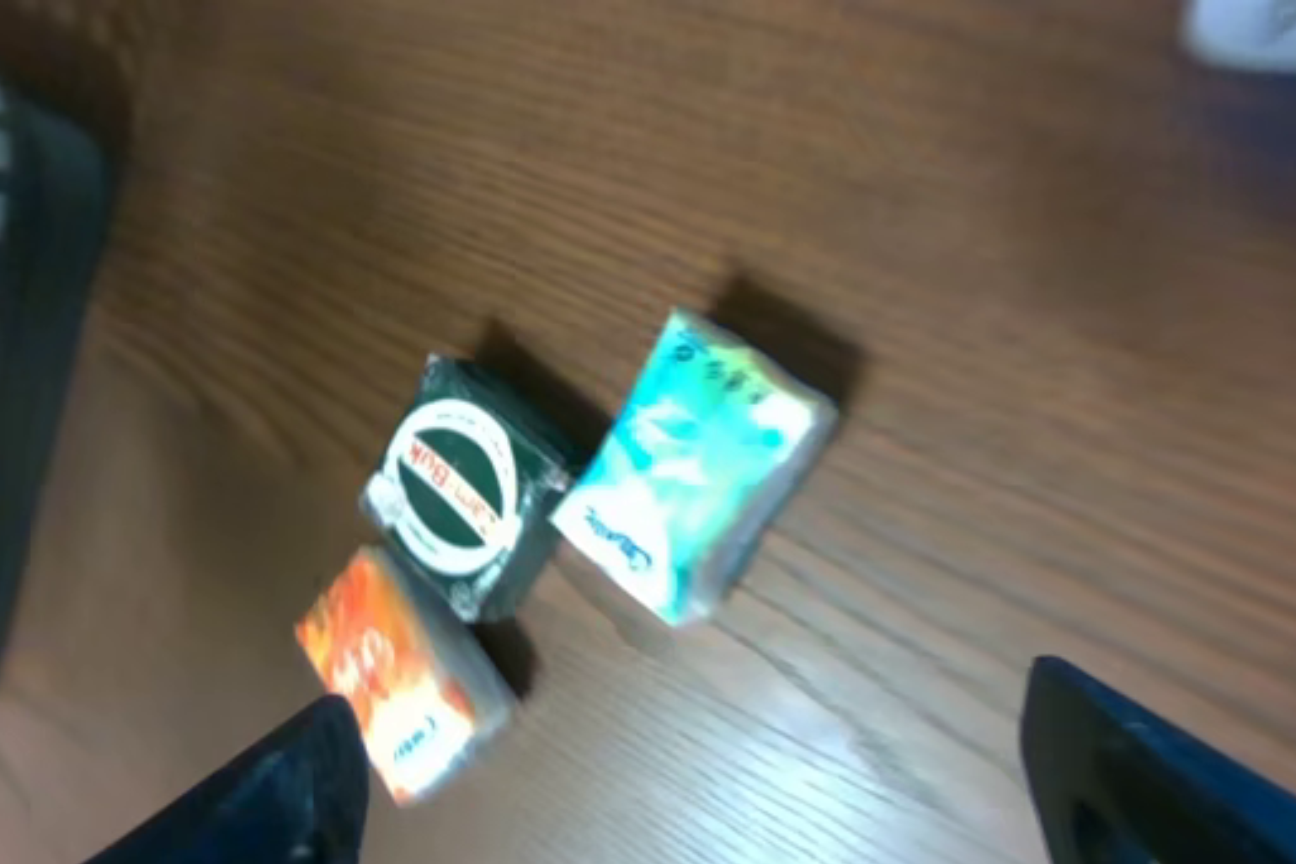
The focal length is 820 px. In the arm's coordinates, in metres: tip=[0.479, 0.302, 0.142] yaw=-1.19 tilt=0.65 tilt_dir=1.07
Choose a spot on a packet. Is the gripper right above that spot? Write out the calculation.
Packet: at (718, 433)
Going straight down, the gripper lands at: (902, 604)
Error right in the picture ≈ -0.040 m
Error up in the picture ≈ 0.046 m
Picture right, in the arm's axes = (cos(yaw), sin(yaw)) = (cos(-1.19), sin(-1.19)) = (0.372, -0.928)
Picture up, in the arm's axes = (-sin(yaw), cos(yaw)) = (0.928, 0.372)
Move = error right × picture right + error up × picture up = -0.040 × (0.372, -0.928) + 0.046 × (0.928, 0.372) = (0.028, 0.054) m
New position = tip + move = (0.479, 0.302) + (0.028, 0.054) = (0.507, 0.356) m
Length of the move = √(0.028² + 0.054²) = 0.061 m
Lined up (within 0.02 m)? 0.061 ≥ 0.02, so no
